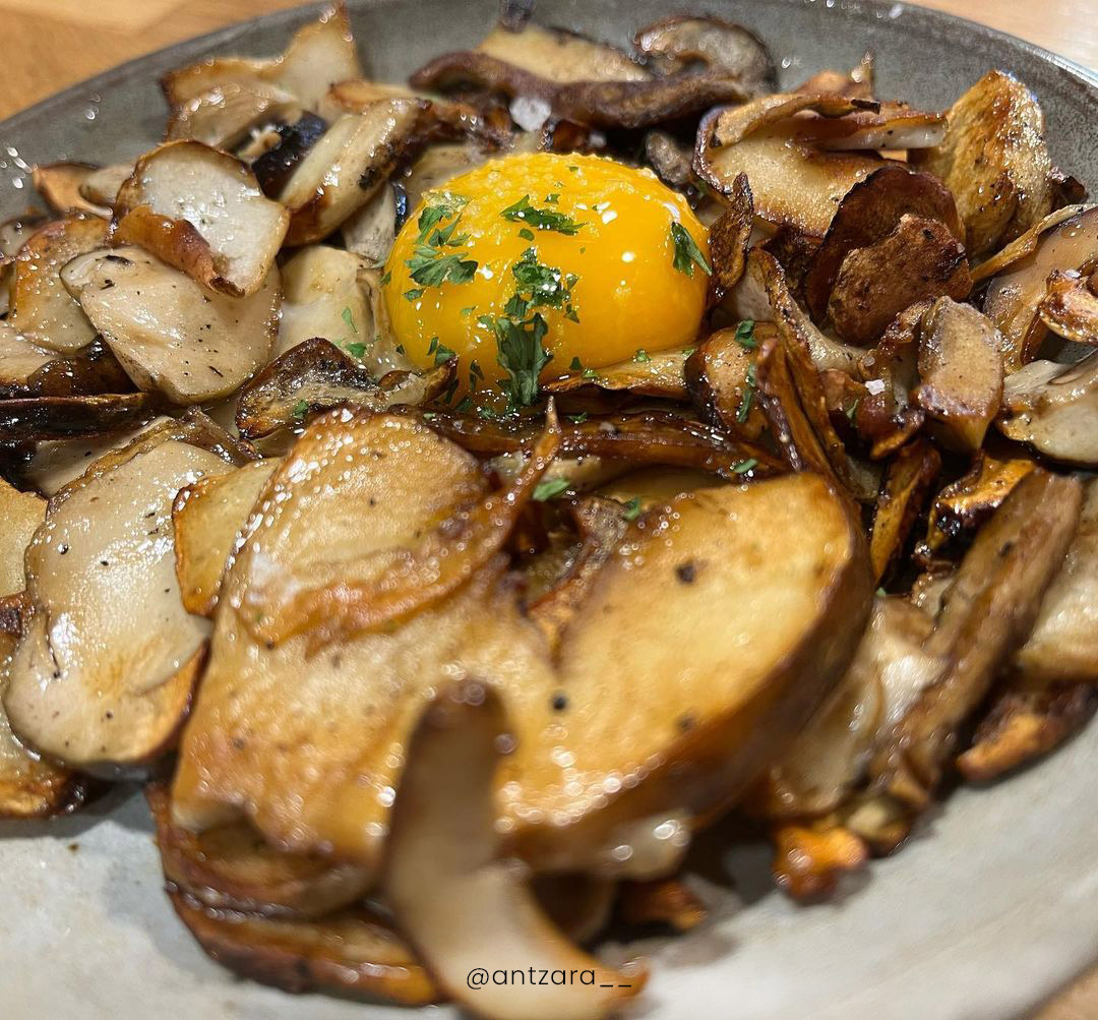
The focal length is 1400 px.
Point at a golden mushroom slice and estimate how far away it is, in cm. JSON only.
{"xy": [700, 692], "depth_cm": 12.5}
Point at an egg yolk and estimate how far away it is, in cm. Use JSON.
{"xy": [547, 270], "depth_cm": 17.6}
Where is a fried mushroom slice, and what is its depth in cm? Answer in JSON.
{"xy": [354, 684], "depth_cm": 13.2}
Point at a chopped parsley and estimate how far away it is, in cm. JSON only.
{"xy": [540, 218], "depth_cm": 17.9}
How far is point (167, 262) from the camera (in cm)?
19.1
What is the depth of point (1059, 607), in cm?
14.0
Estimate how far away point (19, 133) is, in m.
0.231
